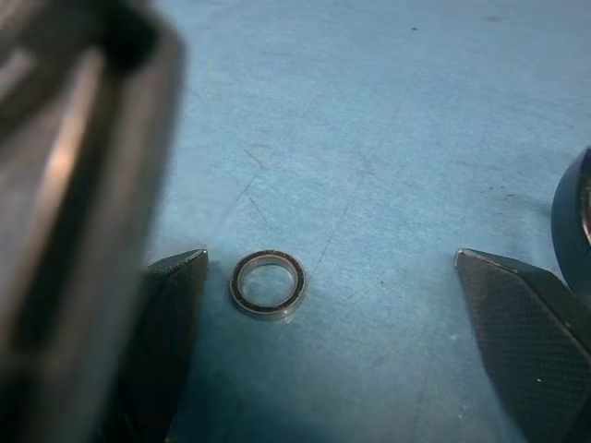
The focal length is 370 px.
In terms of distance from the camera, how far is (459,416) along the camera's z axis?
84 mm

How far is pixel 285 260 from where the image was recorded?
0.348ft

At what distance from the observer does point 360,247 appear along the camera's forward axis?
115mm

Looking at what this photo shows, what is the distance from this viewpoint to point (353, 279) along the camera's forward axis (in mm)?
108

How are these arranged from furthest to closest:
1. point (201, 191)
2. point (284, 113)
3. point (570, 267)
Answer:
point (284, 113) → point (201, 191) → point (570, 267)

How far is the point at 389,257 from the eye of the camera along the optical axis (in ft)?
0.370

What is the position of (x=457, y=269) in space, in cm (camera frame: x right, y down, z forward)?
(4.9, 1.4, 10.7)

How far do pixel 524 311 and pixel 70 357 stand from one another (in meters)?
0.088

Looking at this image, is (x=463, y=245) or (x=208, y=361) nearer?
(x=208, y=361)

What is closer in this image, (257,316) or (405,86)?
(257,316)

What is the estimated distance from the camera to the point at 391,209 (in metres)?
0.125

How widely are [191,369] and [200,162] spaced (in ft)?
0.263

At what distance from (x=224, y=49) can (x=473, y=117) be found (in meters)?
0.134

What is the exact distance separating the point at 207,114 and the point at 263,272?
3.45 inches

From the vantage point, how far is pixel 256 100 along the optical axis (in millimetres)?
169

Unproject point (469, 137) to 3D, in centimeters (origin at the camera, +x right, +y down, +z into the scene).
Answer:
(7.4, -3.5, 15.0)

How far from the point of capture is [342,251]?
0.114 m

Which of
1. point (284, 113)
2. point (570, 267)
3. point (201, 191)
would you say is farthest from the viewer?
point (284, 113)

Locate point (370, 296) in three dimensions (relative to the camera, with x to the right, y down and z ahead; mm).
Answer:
(23, 22, 104)

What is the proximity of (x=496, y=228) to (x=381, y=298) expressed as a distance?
0.049m

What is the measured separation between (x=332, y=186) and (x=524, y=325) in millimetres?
76

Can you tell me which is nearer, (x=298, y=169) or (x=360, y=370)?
(x=360, y=370)

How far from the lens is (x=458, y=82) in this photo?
17.9 centimetres
